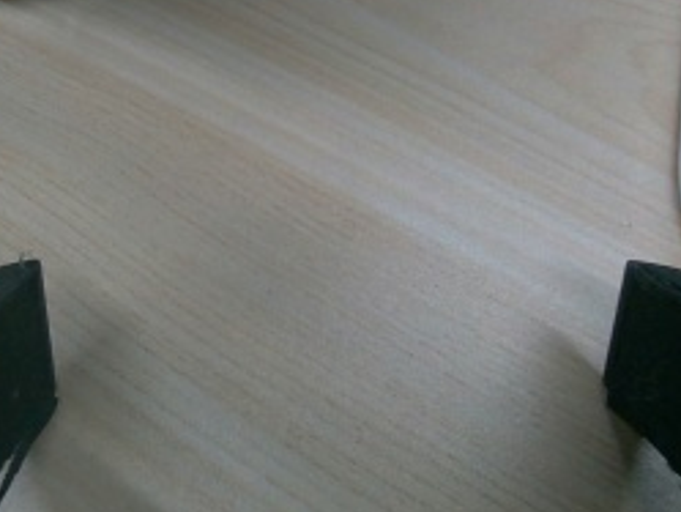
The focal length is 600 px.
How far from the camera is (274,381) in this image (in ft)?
0.32

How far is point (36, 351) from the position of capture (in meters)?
0.07

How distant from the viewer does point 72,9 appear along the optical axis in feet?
0.43

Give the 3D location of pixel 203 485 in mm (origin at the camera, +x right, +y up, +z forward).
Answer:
(-21, -35, 90)

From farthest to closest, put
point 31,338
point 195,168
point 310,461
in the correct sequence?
1. point 195,168
2. point 310,461
3. point 31,338

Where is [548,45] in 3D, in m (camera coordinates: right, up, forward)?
(0.046, 0.047, 0.138)

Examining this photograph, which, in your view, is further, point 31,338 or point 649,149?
point 649,149

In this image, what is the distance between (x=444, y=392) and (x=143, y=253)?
0.06 m

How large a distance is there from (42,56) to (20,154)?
27 millimetres

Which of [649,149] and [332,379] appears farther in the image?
[649,149]

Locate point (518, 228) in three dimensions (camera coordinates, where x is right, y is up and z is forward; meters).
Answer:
(0.033, 0.005, 0.116)

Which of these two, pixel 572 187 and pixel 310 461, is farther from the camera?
pixel 572 187

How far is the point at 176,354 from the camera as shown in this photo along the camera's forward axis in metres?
0.10

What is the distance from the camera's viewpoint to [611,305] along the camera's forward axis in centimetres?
11.1

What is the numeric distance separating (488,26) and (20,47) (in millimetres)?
106

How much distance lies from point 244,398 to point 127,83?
7.2 cm

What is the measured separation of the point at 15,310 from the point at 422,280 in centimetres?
6.7

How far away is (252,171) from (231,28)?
40 millimetres

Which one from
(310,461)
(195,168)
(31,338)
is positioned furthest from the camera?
(195,168)

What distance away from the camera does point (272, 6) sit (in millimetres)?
136

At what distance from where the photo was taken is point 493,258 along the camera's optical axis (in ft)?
0.37

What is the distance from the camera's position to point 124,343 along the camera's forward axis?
0.322ft

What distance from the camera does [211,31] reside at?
131mm
